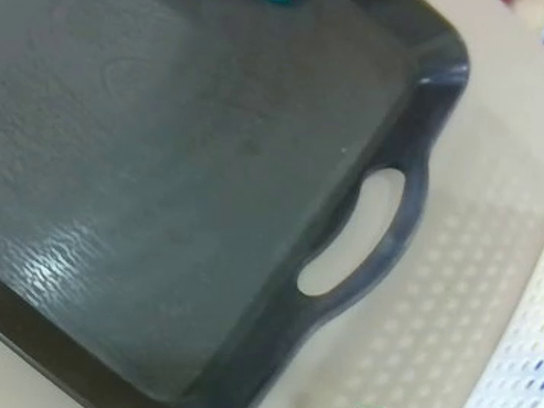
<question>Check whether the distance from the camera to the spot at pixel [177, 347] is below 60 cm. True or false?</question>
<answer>true</answer>
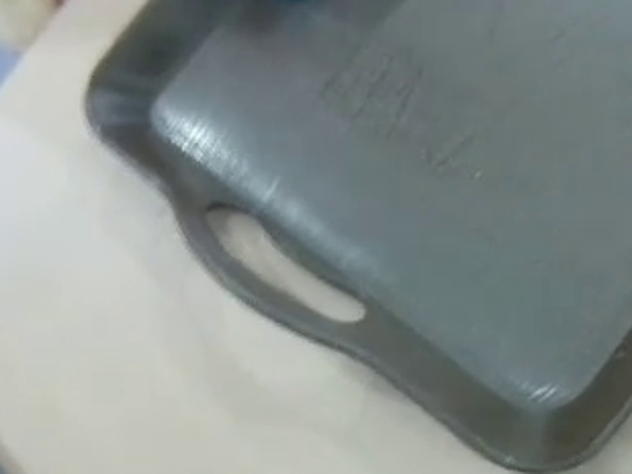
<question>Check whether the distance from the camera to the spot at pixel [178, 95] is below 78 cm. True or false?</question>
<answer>true</answer>
